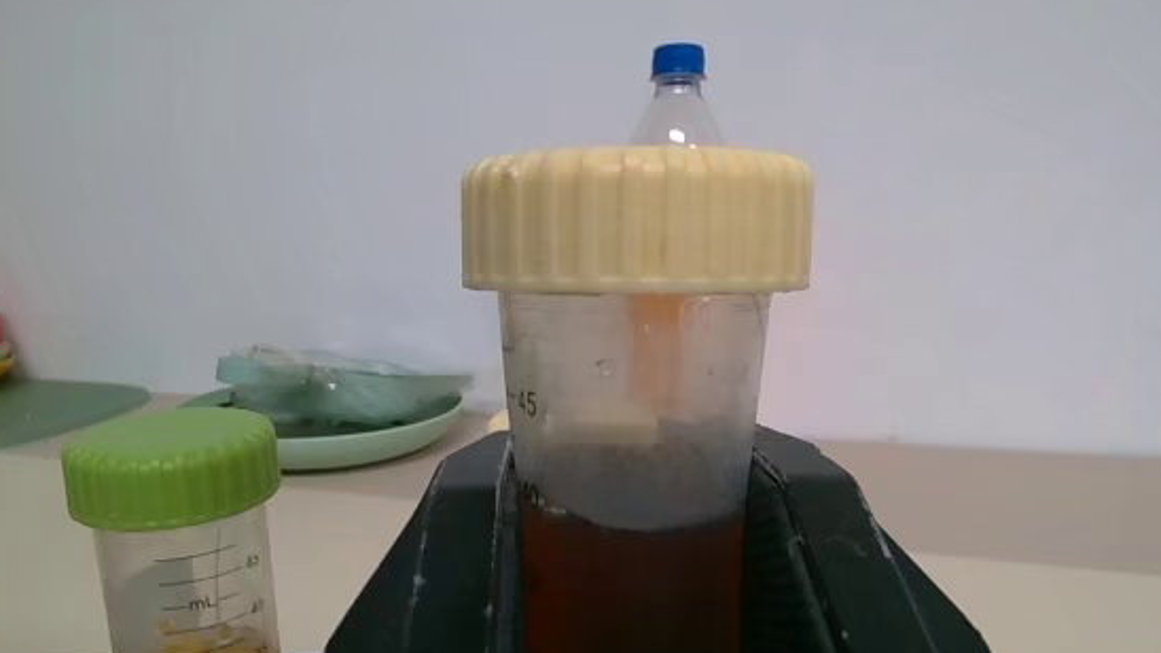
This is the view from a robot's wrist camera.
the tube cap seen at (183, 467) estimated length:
3.1cm
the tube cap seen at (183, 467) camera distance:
12.3cm
